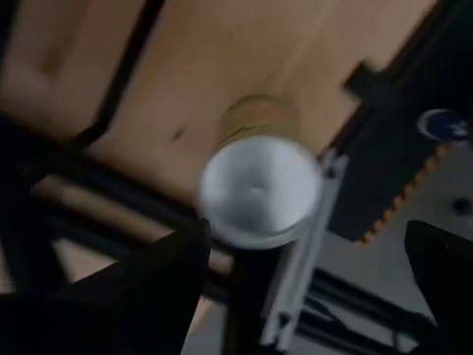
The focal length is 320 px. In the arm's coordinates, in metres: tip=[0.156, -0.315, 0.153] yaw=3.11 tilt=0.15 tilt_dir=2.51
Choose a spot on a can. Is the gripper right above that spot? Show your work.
Can: pixel (261, 176)
Spot straight below the gripper: (288, 164)
Error right in the image ≈ -0.015 m
Error up in the image ≈ -0.006 m
Image right, in the arm's axes = (cos(yaw), sin(yaw)) = (cos(3.11), sin(3.11)) = (-1.000, 0.032)
Image up, in the arm's axes = (-sin(yaw), cos(yaw)) = (-0.032, -1.000)
Move = error right * image right + error up * image up = -0.015 * (-1.000, 0.032) + (-0.006) * (-0.032, -1.000) = (0.015, 0.006) m
Target = tip + move = (0.156, -0.315) + (0.015, 0.006) = (0.171, -0.309) m
Length of the move = sqrt(0.015^2 + 0.006^2) = 0.016 m
Lined up (within 0.02 m)? 0.016 < 0.02, so yes
